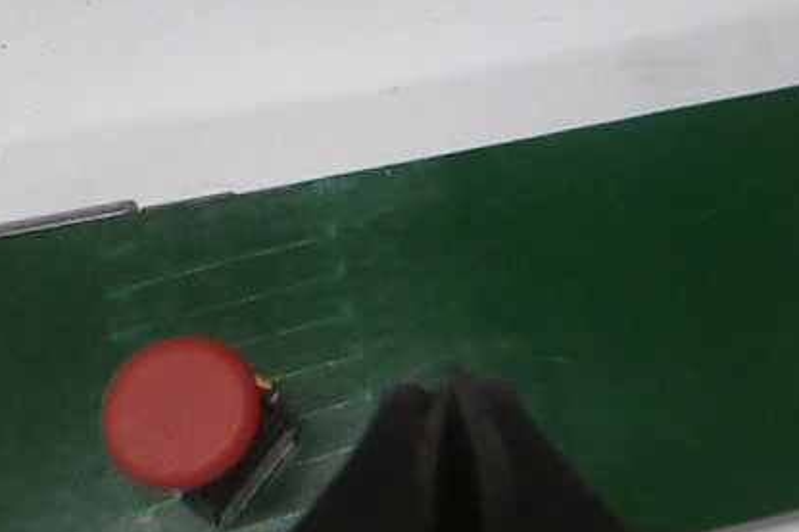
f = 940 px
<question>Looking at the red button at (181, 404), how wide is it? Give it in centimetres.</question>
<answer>4.0 cm</answer>
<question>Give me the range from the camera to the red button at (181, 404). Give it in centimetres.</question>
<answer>24.6 cm</answer>
